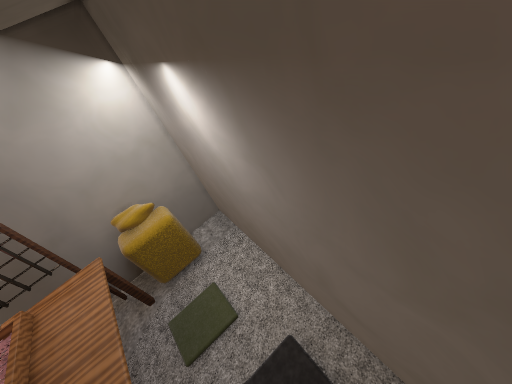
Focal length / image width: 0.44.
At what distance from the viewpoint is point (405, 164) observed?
1.442 feet

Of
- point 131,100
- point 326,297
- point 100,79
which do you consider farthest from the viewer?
point 131,100

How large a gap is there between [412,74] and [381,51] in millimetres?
56

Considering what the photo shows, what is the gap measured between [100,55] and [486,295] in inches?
94.72

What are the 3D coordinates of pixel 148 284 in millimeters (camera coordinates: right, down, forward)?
(-1185, 1020, 2604)

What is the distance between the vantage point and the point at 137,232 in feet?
7.105

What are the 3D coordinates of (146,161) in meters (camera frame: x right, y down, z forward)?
(-1.051, -0.293, 2.266)

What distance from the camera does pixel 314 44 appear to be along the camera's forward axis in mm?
426

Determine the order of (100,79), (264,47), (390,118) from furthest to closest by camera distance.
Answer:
(100,79) → (264,47) → (390,118)

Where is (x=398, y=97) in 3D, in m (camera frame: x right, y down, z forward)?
(0.224, -0.148, 0.371)

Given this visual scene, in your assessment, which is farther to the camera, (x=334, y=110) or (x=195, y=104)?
(x=195, y=104)

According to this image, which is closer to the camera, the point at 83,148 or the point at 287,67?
the point at 287,67

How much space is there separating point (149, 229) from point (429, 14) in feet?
7.482

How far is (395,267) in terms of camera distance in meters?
0.693

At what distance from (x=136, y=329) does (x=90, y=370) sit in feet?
3.462

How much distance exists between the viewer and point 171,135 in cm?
224.3

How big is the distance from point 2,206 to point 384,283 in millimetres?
2539

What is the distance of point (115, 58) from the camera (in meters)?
1.815

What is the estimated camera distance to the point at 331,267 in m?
1.129

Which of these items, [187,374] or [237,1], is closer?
[237,1]

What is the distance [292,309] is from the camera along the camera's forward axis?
1951mm

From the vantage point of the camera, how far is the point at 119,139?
205.4cm

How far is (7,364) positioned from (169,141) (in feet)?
6.152
